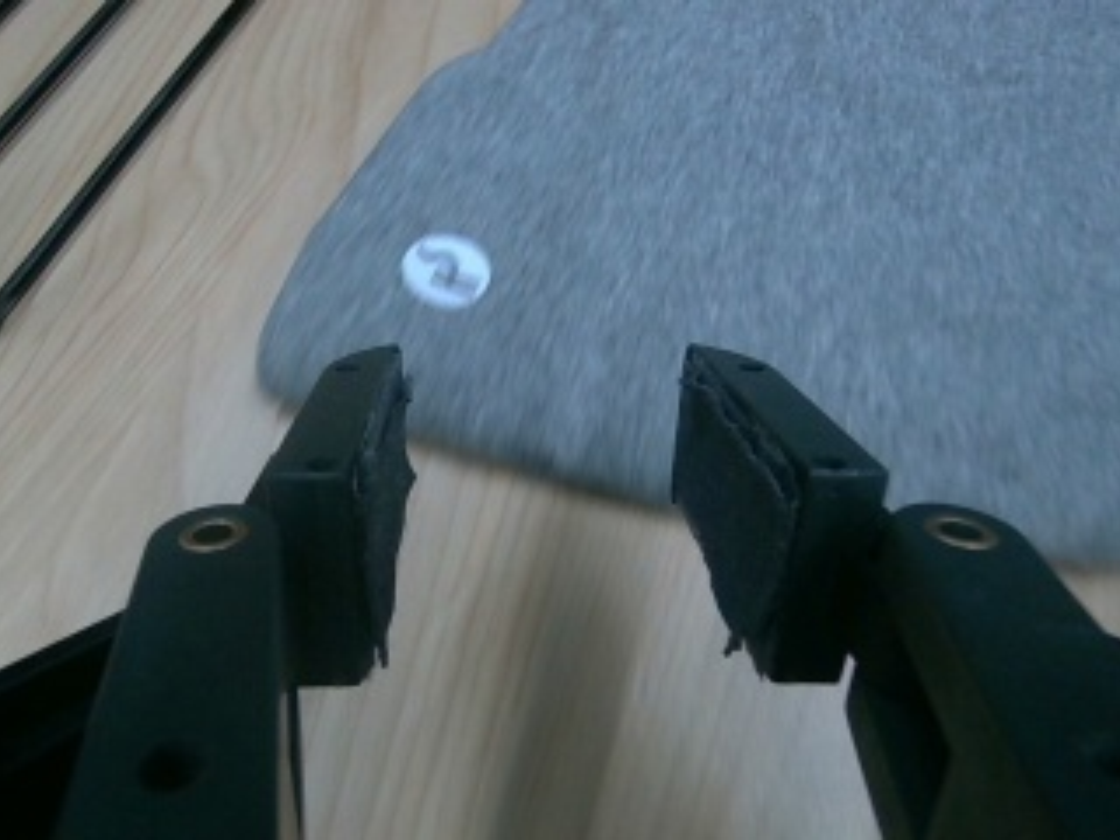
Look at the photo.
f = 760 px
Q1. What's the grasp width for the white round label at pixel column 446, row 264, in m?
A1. 0.017

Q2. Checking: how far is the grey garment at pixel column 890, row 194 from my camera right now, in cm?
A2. 16.0

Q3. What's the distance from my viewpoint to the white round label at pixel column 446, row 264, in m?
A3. 0.159

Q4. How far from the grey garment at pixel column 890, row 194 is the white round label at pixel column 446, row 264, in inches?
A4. 3.8

